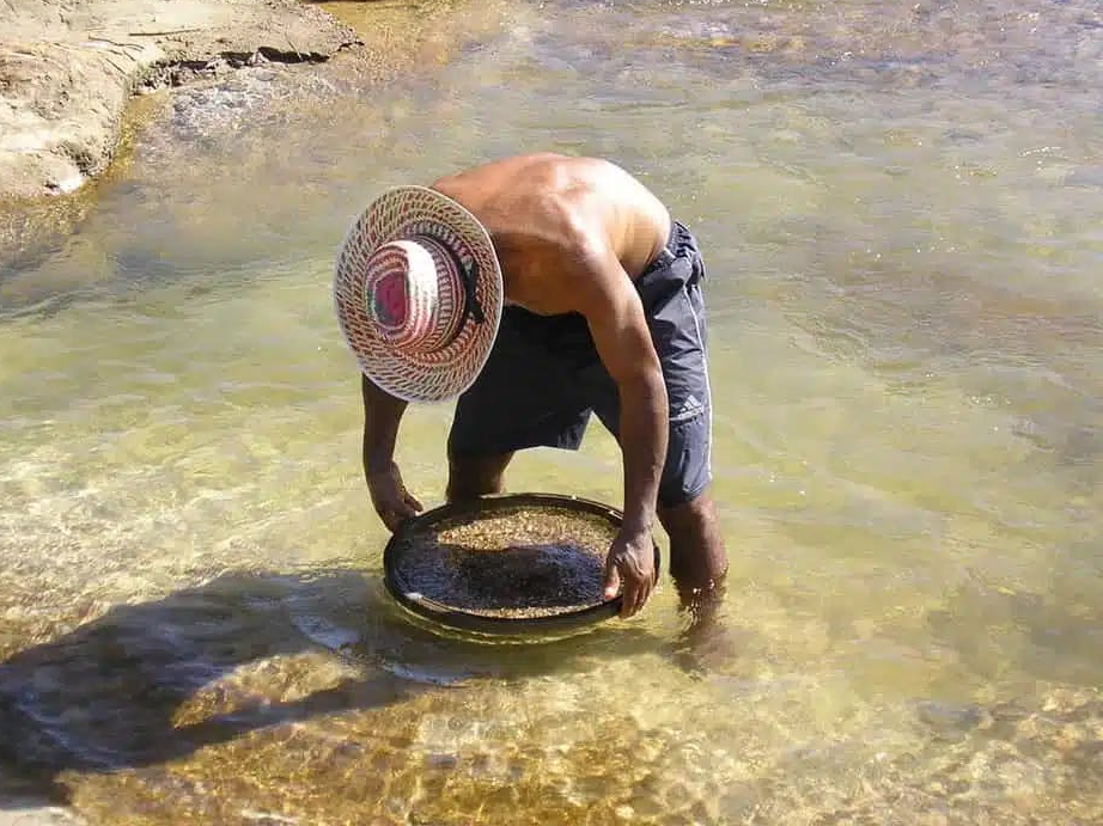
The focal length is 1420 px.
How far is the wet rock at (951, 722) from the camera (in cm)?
311.2
